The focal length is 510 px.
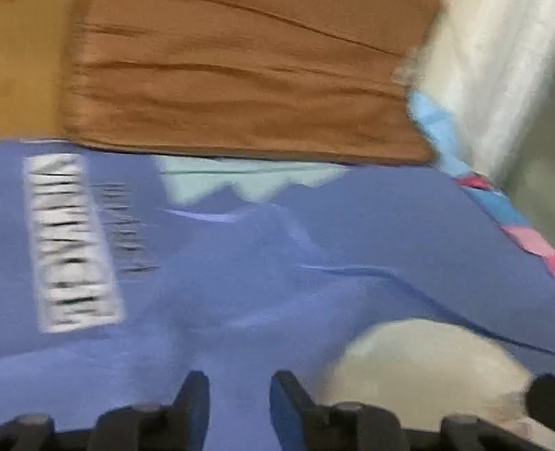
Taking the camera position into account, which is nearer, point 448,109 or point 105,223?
point 105,223

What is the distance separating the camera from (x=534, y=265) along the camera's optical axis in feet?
1.257

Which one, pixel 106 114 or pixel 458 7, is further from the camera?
pixel 458 7

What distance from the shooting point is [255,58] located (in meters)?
0.467

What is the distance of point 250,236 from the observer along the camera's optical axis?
0.301 meters

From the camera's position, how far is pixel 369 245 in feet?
1.093

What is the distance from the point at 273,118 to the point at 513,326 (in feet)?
0.938

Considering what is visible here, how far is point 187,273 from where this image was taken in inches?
10.75

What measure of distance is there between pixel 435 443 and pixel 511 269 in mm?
317

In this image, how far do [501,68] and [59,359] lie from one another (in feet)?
1.933

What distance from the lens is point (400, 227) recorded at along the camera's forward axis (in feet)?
1.203

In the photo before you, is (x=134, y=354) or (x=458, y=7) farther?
(x=458, y=7)

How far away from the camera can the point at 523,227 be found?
17.11 inches

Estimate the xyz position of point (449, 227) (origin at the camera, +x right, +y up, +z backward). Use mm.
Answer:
(137, -1, -393)

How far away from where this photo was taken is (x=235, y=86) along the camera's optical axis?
467 mm

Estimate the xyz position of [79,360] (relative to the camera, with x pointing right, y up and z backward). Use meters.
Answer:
(-0.089, -0.060, -0.213)

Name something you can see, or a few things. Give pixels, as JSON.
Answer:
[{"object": "white plate", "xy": [432, 370]}]

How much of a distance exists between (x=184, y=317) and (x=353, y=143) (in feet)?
0.957
